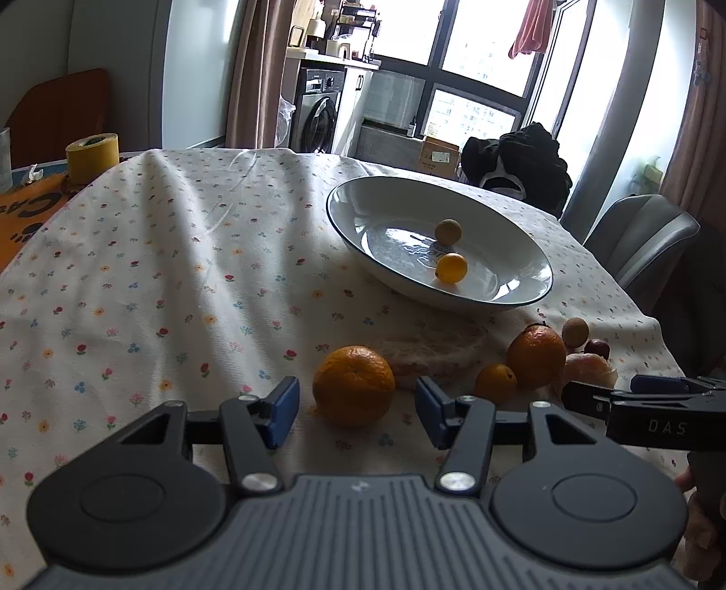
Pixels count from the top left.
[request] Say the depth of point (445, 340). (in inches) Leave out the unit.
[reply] 8.0
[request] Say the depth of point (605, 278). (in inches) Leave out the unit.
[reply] 14.9
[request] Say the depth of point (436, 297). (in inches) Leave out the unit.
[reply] 8.1
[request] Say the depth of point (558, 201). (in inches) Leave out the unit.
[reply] 41.1
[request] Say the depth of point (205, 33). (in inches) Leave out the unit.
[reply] 26.0
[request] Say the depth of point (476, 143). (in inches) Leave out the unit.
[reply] 43.4
